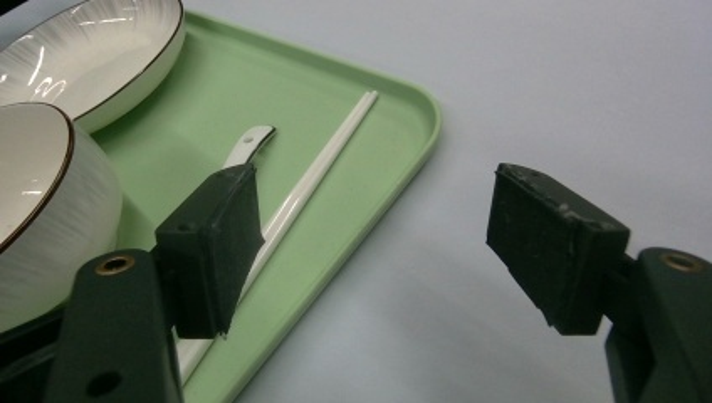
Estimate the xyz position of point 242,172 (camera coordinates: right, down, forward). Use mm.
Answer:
(-30, -8, 96)

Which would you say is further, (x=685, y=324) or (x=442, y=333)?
(x=442, y=333)

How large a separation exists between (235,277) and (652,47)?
0.240 metres

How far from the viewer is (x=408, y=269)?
6.29 inches

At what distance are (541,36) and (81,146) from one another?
0.836 ft

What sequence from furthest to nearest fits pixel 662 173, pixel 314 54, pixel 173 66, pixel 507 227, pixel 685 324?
1. pixel 173 66
2. pixel 314 54
3. pixel 662 173
4. pixel 507 227
5. pixel 685 324

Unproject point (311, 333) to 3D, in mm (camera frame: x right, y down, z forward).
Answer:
(-18, 56, 154)

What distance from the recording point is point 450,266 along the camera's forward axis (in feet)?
0.513

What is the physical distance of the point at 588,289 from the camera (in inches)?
2.96

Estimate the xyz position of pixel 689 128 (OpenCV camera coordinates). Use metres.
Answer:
(0.151, -0.033, 0.164)

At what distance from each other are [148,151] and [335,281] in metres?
0.165

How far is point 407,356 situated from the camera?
0.140m

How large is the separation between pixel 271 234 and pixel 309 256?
24 millimetres

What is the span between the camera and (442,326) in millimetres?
143

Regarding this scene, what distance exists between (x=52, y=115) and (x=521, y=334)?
22.6cm

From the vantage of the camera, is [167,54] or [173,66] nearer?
[167,54]

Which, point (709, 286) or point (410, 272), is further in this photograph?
point (410, 272)

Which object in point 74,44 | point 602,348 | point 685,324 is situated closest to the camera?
point 685,324

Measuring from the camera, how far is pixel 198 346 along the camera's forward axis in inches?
6.10

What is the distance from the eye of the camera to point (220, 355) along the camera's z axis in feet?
0.501

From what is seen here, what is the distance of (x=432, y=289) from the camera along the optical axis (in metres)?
0.152

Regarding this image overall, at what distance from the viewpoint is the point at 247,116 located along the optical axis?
238 millimetres

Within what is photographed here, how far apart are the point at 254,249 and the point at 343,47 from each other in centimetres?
20.4
